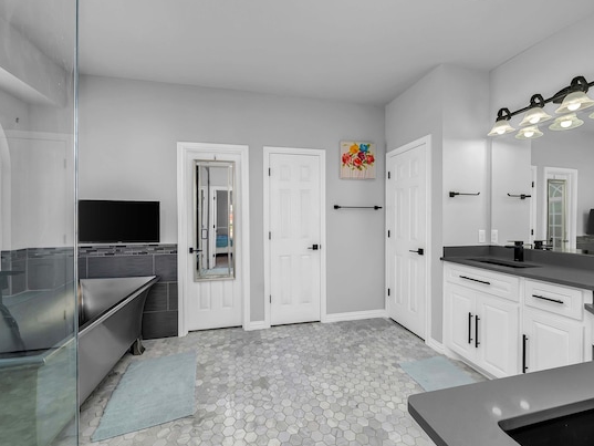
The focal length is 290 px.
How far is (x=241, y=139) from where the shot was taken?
10.7 ft

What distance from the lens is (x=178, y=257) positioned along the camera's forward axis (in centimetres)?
310

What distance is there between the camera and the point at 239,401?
2.02 meters

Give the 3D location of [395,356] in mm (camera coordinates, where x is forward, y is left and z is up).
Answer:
(2643, -900, -1230)

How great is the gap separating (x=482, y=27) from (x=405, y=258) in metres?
2.22

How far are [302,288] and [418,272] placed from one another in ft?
4.36

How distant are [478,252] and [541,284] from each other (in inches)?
37.0

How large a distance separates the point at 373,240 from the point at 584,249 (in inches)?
75.8

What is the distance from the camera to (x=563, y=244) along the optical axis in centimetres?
230

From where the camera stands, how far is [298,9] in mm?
2008

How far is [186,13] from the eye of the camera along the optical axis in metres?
2.05

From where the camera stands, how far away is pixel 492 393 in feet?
2.16

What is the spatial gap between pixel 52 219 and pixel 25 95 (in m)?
0.37

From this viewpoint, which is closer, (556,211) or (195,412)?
(195,412)

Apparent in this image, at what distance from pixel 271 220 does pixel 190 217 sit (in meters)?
0.91

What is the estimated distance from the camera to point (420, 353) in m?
2.71

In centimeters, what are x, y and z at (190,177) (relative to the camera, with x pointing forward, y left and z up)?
(320, 120, 51)

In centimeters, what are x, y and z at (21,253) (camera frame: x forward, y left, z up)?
(79, 78, -9)

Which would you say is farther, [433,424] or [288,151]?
[288,151]

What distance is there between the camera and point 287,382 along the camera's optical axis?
224 cm

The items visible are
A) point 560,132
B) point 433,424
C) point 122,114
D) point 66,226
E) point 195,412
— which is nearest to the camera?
point 433,424

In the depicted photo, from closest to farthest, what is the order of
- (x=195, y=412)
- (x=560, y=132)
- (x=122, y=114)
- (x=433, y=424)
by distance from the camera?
(x=433, y=424) < (x=195, y=412) < (x=560, y=132) < (x=122, y=114)

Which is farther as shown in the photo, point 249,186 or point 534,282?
point 249,186
